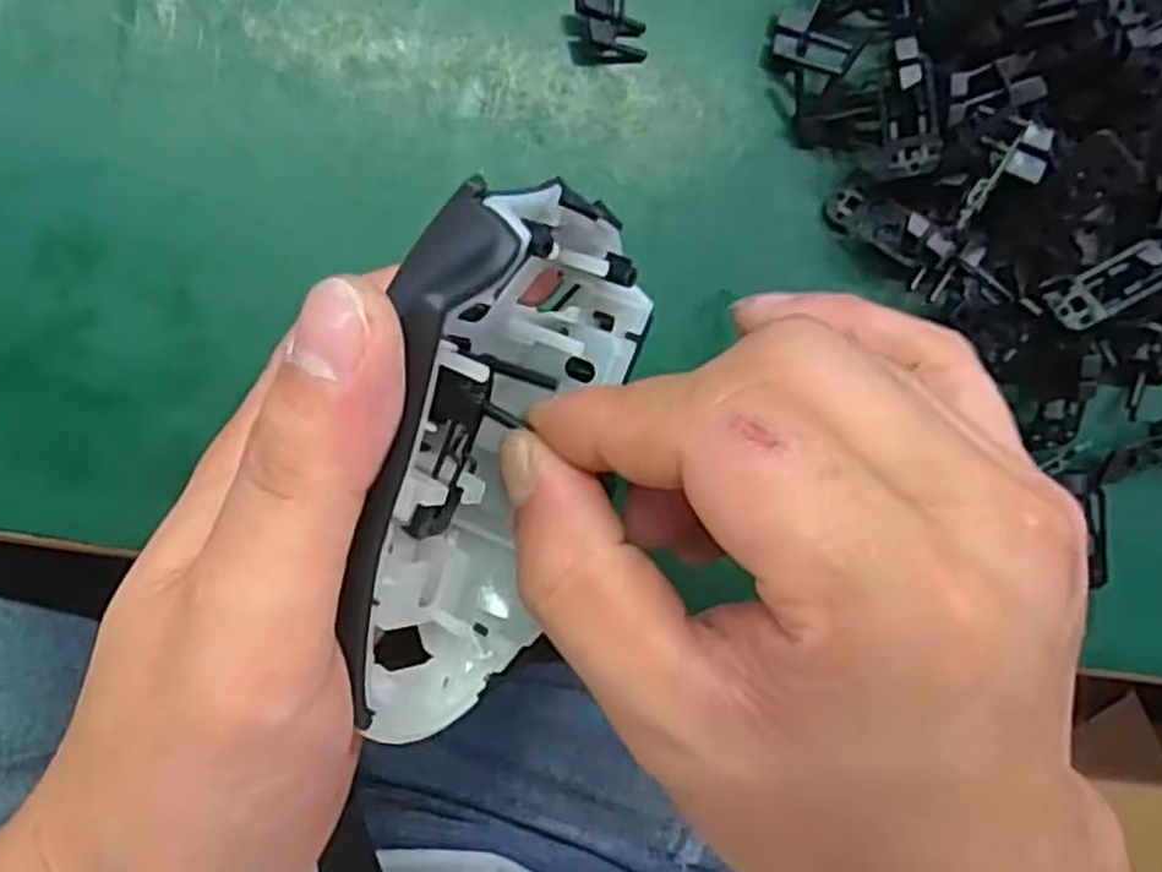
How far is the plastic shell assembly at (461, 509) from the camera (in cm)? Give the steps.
Opposite edges: (563, 181), (367, 735)
Physical span ≈ 12.0 cm
Span in pixels = √((563 - 367)² + (735 - 181)²) = 588 px
Focal length ≈ 900 px
Depth = focal length × physical span / span in pixels = 900 × 12.0 / 588 = 18.4 cm
